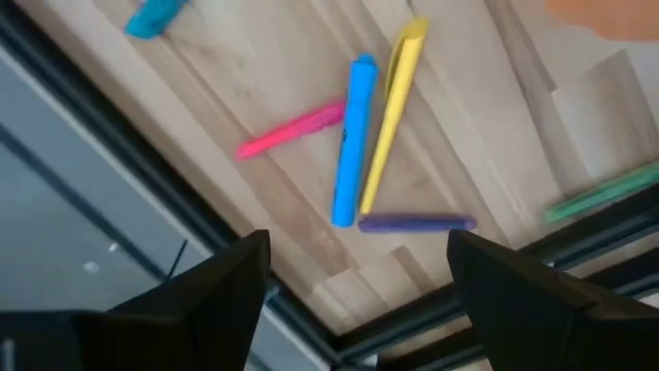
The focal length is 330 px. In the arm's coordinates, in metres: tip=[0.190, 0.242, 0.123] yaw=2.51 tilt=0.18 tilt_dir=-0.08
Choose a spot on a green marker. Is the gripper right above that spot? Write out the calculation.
Green marker: at (602, 194)
Where the gripper would land: (376, 133)
Offset right in the image: about 0.163 m
Offset up in the image: about -0.041 m
Image right, in the arm's axes = (cos(yaw), sin(yaw)) = (cos(2.51), sin(2.51)) = (-0.807, 0.590)
Image up, in the arm's axes = (-sin(yaw), cos(yaw)) = (-0.590, -0.807)
Move = offset right * image right + offset up * image up = 0.163 * (-0.807, 0.590) + (-0.041) * (-0.590, -0.807) = (-0.107, 0.129) m
Target = tip + move = (0.190, 0.242) + (-0.107, 0.129) = (0.083, 0.371) m
Distance to move = sqrt((-0.107)^2 + 0.129^2) = 0.168 m
Lined up (within 0.02 m)? 0.168 >= 0.02, so no
